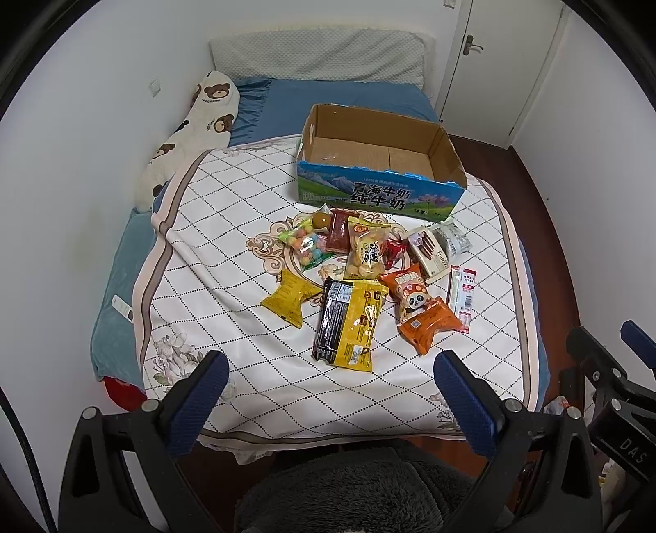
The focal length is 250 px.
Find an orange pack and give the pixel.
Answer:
[429,326]

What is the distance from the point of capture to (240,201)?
0.510 meters

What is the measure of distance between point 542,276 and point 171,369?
1.952 m

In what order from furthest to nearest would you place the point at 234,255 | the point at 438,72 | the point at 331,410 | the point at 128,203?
1. the point at 438,72
2. the point at 128,203
3. the point at 234,255
4. the point at 331,410

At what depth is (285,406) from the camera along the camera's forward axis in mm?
379

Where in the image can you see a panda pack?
[410,293]

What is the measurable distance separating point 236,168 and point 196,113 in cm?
95.5

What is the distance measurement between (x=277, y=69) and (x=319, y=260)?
5.095 ft

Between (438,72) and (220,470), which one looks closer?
(220,470)

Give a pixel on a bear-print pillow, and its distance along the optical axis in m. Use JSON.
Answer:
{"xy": [193, 131], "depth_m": 1.016}

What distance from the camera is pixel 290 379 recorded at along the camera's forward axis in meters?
0.402

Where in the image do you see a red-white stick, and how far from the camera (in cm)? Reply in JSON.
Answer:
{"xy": [462, 293], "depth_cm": 47.4}

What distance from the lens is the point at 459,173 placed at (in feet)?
1.410

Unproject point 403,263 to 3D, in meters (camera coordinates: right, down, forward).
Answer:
(0.137, -0.027, 0.466)

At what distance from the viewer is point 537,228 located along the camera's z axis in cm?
141.1

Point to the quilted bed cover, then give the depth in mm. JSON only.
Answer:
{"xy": [230, 230], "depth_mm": 486}

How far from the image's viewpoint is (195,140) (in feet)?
3.318

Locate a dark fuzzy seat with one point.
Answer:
(353, 492)

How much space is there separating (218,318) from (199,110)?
4.223 ft

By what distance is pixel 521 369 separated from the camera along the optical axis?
0.395m

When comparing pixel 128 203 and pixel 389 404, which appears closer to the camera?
pixel 389 404

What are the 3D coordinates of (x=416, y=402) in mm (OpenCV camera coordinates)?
(154, 223, 396)

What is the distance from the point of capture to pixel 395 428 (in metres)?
0.372
